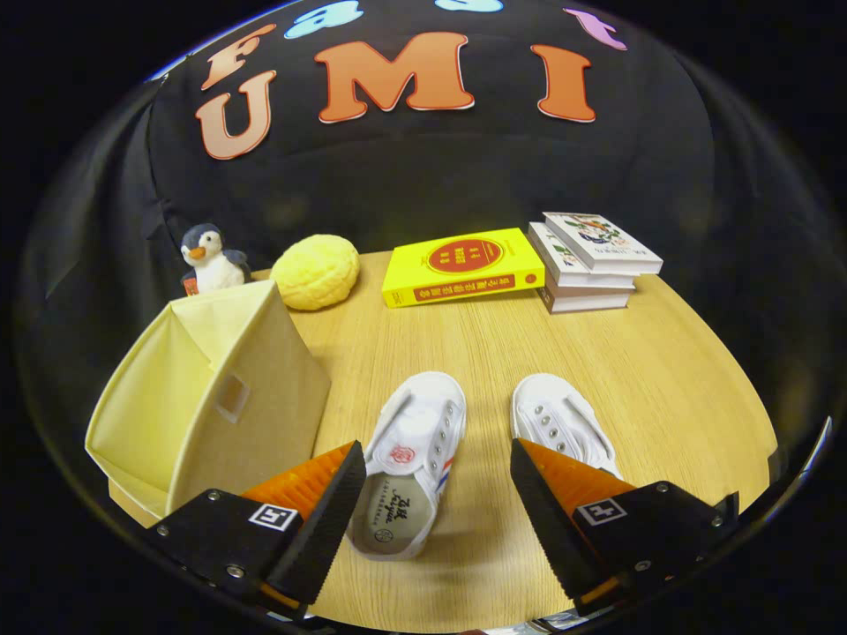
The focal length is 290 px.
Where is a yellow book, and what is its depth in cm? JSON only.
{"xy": [482, 263], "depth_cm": 45.6}
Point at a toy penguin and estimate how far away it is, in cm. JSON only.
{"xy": [223, 272], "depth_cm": 49.3}
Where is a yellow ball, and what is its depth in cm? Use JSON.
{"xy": [313, 274], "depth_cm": 43.0}
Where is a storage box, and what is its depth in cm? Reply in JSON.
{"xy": [203, 424], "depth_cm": 13.2}
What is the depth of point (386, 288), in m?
0.455
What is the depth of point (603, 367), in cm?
33.2
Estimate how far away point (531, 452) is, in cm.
12.3
